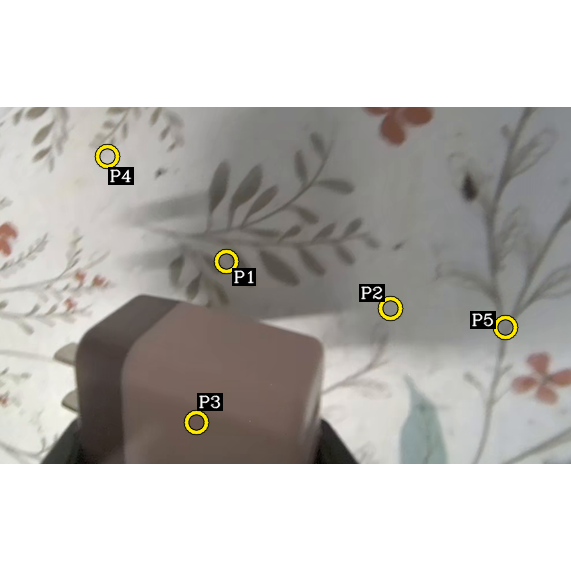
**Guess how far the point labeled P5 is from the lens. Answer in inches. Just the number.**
4.8

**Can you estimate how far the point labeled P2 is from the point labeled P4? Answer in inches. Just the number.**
3.6

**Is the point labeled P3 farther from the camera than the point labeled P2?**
No.

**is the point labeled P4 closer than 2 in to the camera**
No.

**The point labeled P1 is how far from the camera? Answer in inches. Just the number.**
4.6

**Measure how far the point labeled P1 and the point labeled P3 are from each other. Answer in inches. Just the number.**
2.1

